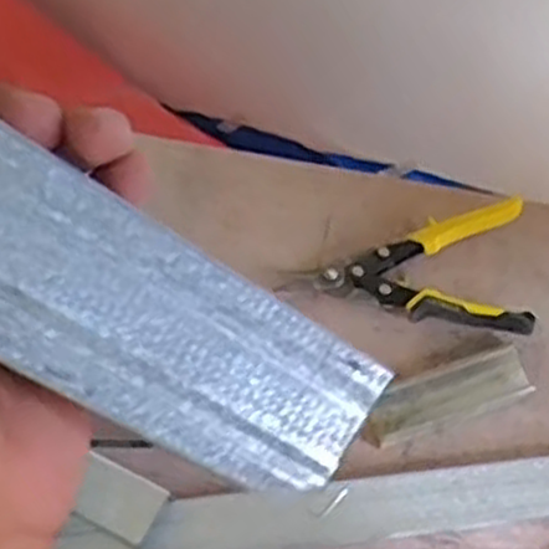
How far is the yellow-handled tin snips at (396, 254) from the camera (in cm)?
85.7
